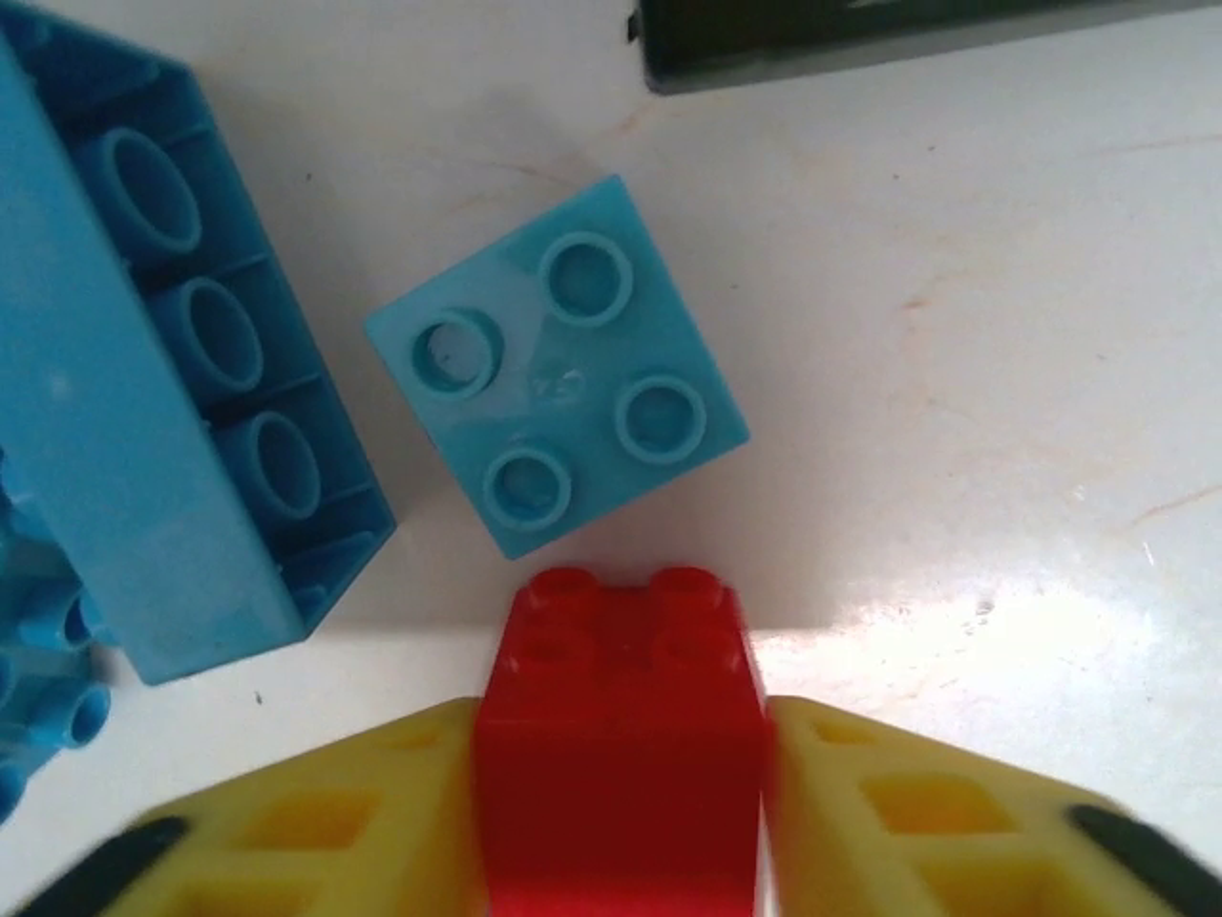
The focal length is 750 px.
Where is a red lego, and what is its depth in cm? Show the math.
Position in the image: (621, 730)
Endpoints: (474, 742), (766, 742)
Apparent span = 766 - 474 = 292 px
Real span: about 2.9 cm
Distance from the camera = focal length * real span / apparent span = 750 * 2.9 / 292 = 7.4 cm
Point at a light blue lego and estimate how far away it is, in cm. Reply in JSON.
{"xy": [52, 702], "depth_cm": 10.2}
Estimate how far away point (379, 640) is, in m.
0.111
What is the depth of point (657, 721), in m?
0.074
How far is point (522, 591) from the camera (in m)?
0.103
